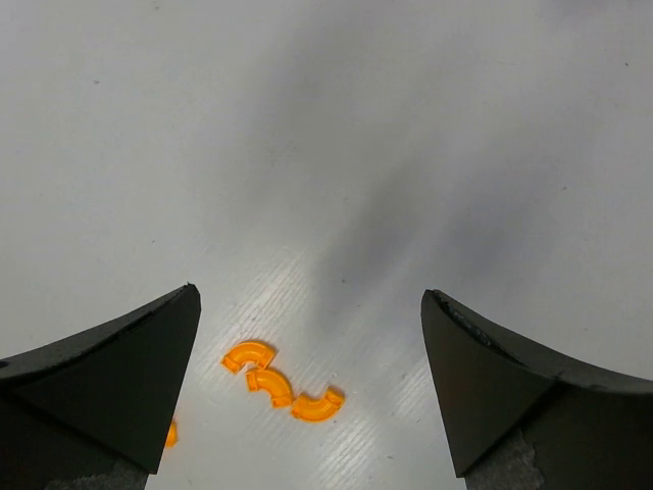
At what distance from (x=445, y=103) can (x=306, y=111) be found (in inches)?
4.33

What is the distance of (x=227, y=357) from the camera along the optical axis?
31.6 centimetres

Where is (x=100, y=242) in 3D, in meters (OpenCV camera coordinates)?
(-0.189, -0.004, 0.333)

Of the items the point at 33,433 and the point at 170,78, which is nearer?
the point at 33,433

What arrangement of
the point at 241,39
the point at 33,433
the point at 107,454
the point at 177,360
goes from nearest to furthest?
the point at 33,433 < the point at 107,454 < the point at 177,360 < the point at 241,39

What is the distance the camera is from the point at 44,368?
0.239 ft

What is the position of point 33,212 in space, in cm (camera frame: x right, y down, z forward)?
(-25.1, -3.0, 33.9)

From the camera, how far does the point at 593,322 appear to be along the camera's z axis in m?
0.299

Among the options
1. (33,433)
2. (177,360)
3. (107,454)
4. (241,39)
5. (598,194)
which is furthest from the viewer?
(241,39)

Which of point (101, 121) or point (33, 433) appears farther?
point (101, 121)

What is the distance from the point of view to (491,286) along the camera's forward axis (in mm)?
306

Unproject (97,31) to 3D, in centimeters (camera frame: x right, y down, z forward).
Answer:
(-19.5, -18.6, 33.9)

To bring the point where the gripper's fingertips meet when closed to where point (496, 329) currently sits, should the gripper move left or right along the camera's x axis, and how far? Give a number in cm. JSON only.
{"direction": "right", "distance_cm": 5.0}

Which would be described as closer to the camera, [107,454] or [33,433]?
[33,433]

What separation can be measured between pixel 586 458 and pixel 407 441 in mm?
275

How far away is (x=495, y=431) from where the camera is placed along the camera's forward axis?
0.287ft

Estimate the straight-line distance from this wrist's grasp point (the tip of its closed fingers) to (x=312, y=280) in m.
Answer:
0.168

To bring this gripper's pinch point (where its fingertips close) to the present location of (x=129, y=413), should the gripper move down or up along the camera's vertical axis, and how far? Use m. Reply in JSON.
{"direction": "down", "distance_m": 0.023}

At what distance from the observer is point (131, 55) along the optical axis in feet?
1.100

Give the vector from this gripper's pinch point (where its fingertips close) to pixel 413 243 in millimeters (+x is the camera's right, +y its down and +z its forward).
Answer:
(75, -21, 162)

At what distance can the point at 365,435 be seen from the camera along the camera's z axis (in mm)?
311

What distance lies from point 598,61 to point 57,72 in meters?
0.443

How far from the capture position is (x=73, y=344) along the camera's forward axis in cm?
8.9

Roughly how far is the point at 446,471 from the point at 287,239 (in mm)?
218

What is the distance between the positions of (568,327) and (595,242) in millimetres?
68

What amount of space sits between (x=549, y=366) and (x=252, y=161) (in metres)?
0.282

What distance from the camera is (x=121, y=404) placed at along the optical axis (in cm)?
9.3
